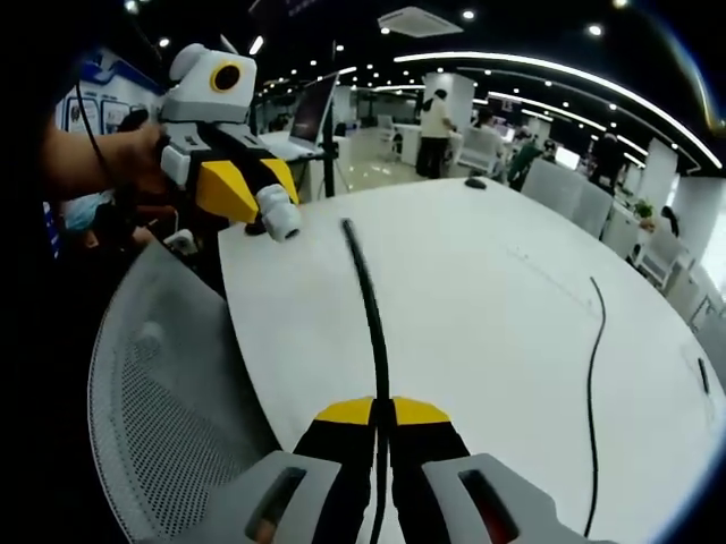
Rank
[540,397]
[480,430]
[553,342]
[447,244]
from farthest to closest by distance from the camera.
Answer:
[447,244], [553,342], [540,397], [480,430]

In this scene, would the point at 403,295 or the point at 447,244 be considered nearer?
the point at 403,295

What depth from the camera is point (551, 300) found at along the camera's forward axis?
0.388m

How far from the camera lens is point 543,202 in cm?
90.8

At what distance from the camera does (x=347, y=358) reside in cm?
29.2

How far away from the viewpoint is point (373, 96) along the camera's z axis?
15.732ft

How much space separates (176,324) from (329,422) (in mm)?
265

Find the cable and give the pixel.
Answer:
(373, 307)

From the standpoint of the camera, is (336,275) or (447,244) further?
(447,244)

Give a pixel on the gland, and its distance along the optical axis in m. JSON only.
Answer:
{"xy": [280, 217], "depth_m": 0.115}

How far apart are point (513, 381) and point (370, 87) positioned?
6.945m

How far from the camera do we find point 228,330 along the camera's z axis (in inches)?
12.67

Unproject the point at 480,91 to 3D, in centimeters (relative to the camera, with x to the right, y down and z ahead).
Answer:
(286.5, -512.6, 442.4)

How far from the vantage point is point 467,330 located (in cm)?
33.3

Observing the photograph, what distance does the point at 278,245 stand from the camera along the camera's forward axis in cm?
48.2

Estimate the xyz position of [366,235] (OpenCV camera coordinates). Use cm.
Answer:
(-1.4, -10.4, 52.3)

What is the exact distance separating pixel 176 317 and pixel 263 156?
0.230m

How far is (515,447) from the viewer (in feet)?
0.638

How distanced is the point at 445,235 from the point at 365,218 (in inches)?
7.90
